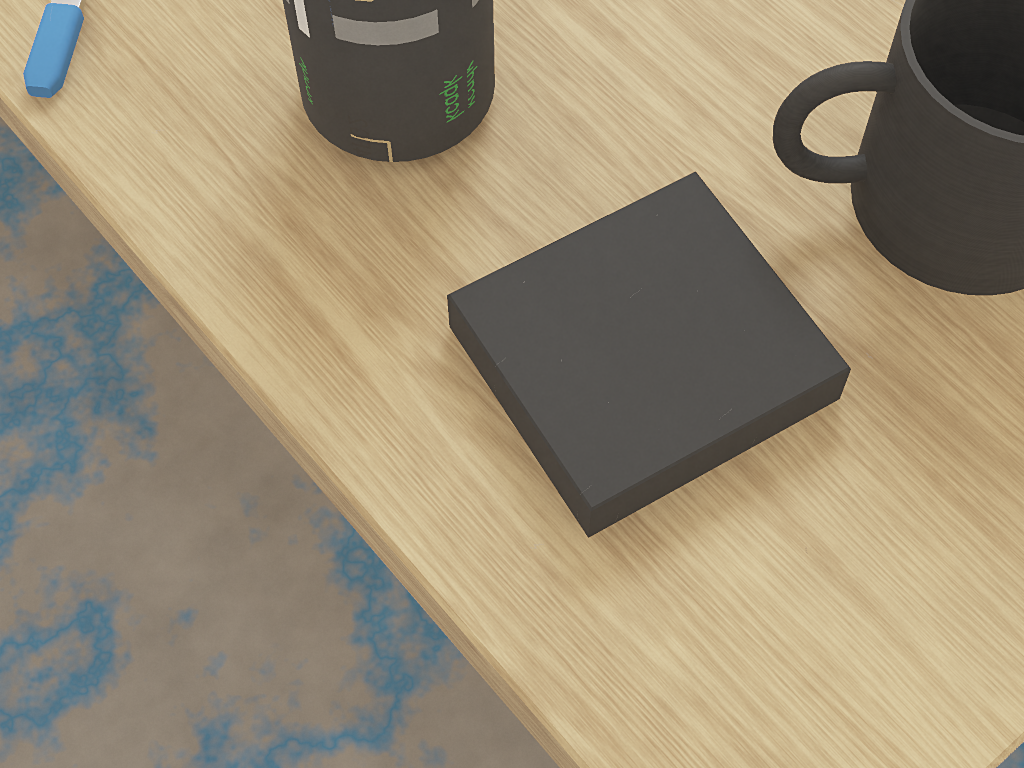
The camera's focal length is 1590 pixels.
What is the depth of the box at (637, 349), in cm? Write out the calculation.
Actual size ≈ 10.6 cm
Opposite edges: (511, 420), (775, 274)
Size in the image = √((775 − 511)² + (420 − 274)²) = 302 px
Distance from the camera = focal length × actual size / size in the image = 1590 × 10.6 / 302 = 55.8 cm
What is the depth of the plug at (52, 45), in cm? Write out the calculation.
Actual size ≈ 1.6 cm
Opposite edges: (34, 39), (72, 52)
Size in the image = √((72 − 34)² + (52 − 39)²) = 40 px
Distance from the camera = focal length × actual size / size in the image = 1590 × 1.6 / 40 = 63.6 cm
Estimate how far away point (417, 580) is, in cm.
53.2
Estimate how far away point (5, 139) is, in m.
1.398
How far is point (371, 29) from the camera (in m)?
0.537
